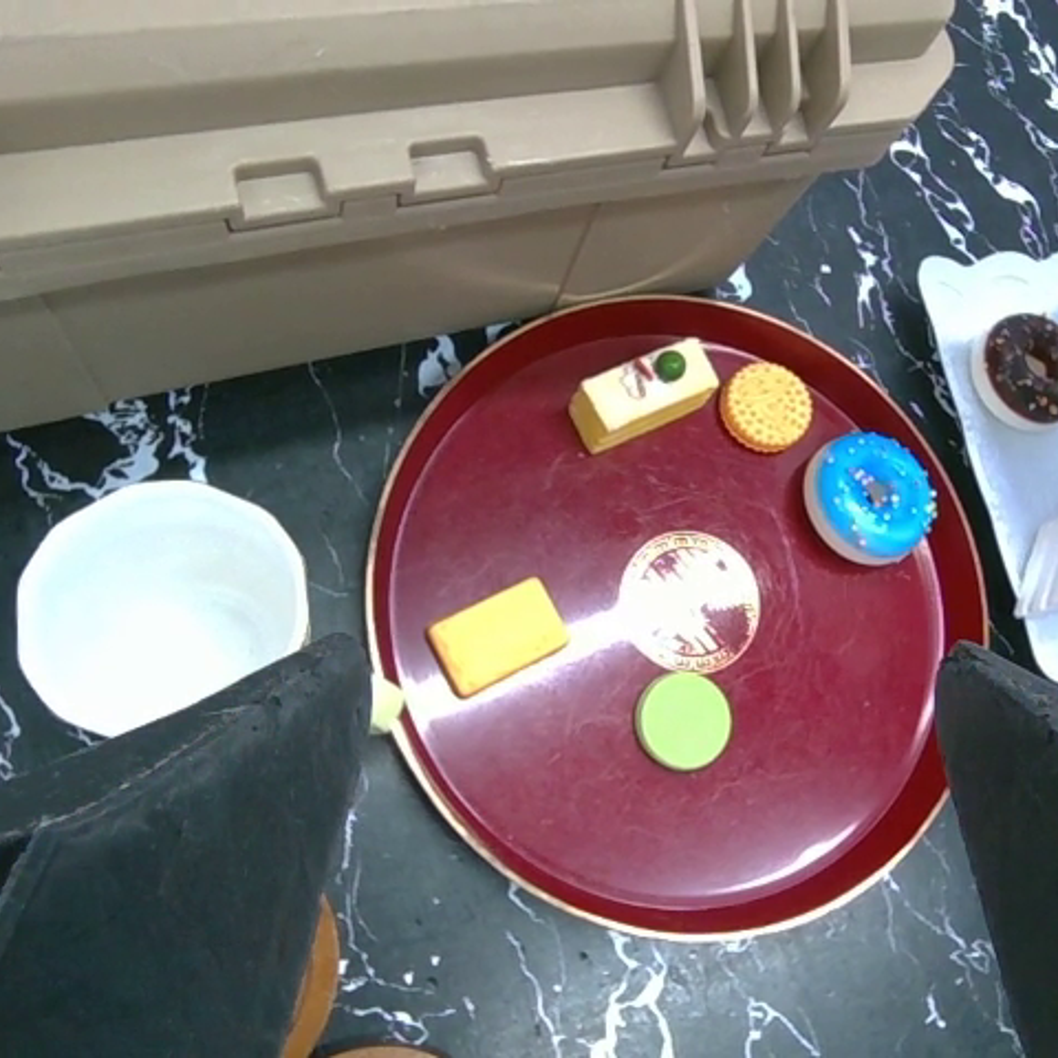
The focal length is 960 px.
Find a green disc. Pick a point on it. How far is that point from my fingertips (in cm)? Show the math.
Where the fingertips would meet: pixel (648, 652), depth ≈ 14.9 cm
Green disc: pixel (684, 717), depth ≈ 43.8 cm
Forward = object depth − fingertip depth = 43.8 − 14.9 = 28.9 cm
Right of the fingertips ≈ 1.2 cm
Down from the fingertips ≈ 6.4 cm
Total distance = √(forward² + right² + down²) = √(28.9² + 1.2² + 6.4²) = 29.6 cm
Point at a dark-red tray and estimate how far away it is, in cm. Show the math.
Position in the image: (657, 530)
Opposite edges: (594, 917), (747, 312)
Size in pixels = √((747 − 594)² + (917 − 312)²) = 624 px
Actual size ≈ 29.6 cm
Depth = focal length × actual size / size in pixels = 960 × 29.6 / 624 = 45.5 cm
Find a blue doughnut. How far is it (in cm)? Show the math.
Position in the image: (871, 490)
Opposite edges: (831, 444), (910, 550)
Size in pixels = √((910 − 831)² + (550 − 444)²) = 132 px
Actual size ≈ 6.6 cm
Depth = focal length × actual size / size in pixels = 960 × 6.6 / 132 = 48.0 cm
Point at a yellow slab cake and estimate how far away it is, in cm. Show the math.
Position in the image: (631, 397)
Opposite edges: (576, 423), (710, 365)
Size in pixels = √((710 − 576)² + (423 − 365)²) = 146 px
Actual size ≈ 7.0 cm
Depth = focal length × actual size / size in pixels = 960 × 7.0 / 146 = 46.0 cm
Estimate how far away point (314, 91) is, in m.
0.256
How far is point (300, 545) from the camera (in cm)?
41.7
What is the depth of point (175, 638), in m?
0.290
